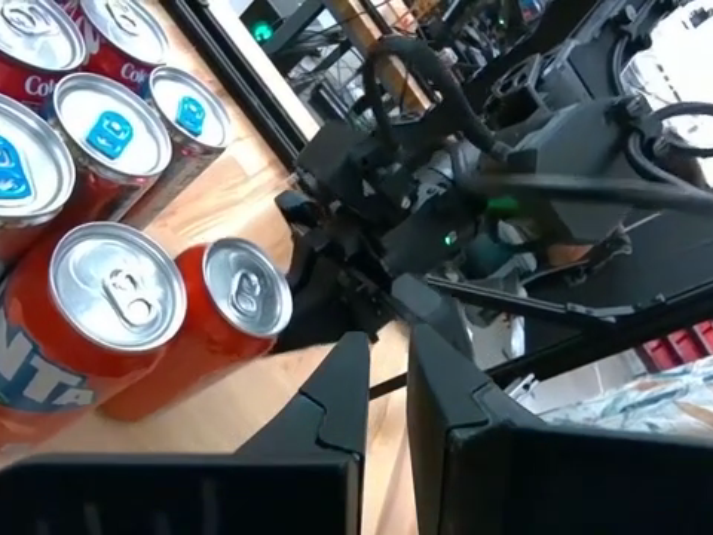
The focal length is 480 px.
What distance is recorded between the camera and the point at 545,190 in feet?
0.763

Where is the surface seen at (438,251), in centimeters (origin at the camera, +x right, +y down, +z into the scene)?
(4.9, -0.9, 29.4)

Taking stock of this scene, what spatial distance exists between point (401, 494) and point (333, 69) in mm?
2454

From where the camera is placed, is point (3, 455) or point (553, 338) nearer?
point (3, 455)

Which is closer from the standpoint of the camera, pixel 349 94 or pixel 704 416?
pixel 704 416

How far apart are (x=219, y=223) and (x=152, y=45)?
249 millimetres

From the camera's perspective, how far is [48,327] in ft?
0.523

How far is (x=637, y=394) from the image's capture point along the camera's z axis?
2700 millimetres

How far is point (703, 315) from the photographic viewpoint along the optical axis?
1.972 ft

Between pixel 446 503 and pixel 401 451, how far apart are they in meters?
0.511

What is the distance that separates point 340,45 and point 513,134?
231.7 centimetres

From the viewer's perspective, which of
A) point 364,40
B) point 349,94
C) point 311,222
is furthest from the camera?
point 349,94

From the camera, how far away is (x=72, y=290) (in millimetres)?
159

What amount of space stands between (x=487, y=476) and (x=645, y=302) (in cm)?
66.9

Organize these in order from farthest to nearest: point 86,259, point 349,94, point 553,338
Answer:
point 349,94
point 553,338
point 86,259

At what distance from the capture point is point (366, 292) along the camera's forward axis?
275mm

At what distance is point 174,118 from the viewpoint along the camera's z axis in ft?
0.772

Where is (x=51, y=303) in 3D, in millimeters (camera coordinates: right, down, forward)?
(-105, 13, 157)

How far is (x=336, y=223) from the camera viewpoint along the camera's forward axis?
29.5 cm

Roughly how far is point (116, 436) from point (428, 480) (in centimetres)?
24.4

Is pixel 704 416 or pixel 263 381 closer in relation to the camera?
pixel 263 381

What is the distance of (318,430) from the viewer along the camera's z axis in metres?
0.062

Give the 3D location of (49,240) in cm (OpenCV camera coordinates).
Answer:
(-11.4, -1.0, 17.0)
